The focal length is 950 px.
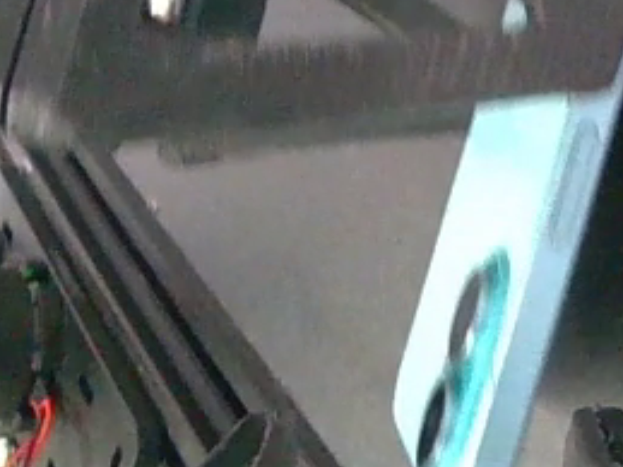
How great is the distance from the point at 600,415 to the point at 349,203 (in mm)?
177

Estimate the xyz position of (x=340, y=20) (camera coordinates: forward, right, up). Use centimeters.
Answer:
(27.2, 0.9, 6.2)

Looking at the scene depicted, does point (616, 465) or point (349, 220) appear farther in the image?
point (349, 220)

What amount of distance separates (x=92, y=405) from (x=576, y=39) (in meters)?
0.267

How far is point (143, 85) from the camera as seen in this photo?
114 mm

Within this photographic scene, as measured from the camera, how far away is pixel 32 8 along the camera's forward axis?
0.372 feet

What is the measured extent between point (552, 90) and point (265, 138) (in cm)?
4.0

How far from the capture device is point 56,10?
0.111 meters

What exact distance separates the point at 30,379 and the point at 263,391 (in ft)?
0.419

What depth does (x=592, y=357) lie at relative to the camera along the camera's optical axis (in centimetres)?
19.5

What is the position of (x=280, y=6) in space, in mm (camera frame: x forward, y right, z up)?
(294, -10, 72)

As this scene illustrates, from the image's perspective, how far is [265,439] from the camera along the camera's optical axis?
8.7cm

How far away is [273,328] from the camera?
0.290 metres

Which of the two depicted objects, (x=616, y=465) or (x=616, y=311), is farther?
(x=616, y=311)

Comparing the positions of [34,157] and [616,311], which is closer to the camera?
[616,311]

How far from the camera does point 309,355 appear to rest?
0.274 m

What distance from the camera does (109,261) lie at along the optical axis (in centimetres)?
37.8

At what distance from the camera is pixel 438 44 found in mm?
124

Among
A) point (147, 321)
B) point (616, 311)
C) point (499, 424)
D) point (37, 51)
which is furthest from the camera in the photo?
point (147, 321)

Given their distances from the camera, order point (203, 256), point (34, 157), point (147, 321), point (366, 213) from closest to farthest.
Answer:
point (366, 213), point (203, 256), point (147, 321), point (34, 157)

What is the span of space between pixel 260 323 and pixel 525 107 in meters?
0.157

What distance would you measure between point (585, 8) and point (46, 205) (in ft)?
1.094

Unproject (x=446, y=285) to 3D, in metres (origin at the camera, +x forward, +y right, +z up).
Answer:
(0.177, 0.026, -0.010)
